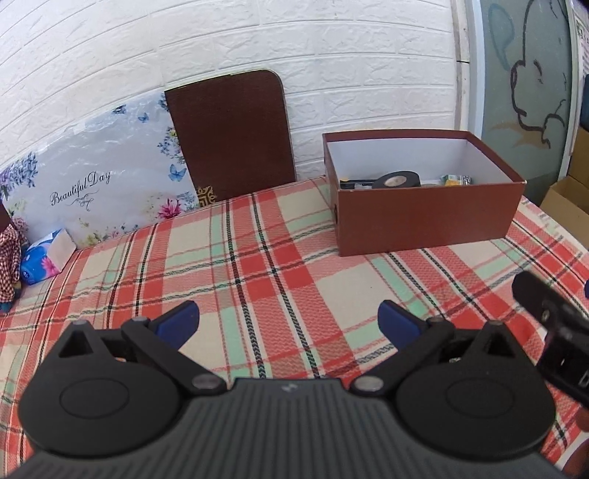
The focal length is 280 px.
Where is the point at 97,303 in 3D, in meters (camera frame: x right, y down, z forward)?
(-0.299, 0.103, 0.348)

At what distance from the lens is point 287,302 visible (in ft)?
1.056

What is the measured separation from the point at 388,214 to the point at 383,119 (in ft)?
1.201

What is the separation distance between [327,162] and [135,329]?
0.374 meters

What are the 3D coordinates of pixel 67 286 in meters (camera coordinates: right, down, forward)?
(-0.413, 0.092, 0.388)

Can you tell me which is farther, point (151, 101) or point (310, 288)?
point (151, 101)

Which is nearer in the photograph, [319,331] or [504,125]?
[319,331]

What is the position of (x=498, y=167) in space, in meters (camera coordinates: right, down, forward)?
(0.341, -0.113, 0.336)

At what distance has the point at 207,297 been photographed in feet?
1.128

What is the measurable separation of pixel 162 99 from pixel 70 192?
10.89 inches

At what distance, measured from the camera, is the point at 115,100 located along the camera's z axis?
0.397 meters

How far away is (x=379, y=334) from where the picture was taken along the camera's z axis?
10.39 inches

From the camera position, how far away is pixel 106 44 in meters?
0.330

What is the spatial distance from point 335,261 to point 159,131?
384 mm

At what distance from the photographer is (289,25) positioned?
0.410 m

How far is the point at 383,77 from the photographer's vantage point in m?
0.510

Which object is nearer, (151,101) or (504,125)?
(151,101)

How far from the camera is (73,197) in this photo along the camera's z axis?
443 millimetres

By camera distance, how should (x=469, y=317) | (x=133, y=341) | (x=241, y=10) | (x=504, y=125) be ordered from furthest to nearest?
(x=504, y=125) > (x=241, y=10) > (x=469, y=317) > (x=133, y=341)

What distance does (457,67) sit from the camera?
1.700 ft

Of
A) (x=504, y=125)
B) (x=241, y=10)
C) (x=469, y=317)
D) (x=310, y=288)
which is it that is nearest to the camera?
(x=469, y=317)

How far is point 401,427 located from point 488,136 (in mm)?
911

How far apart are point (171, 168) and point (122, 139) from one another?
4.67 inches
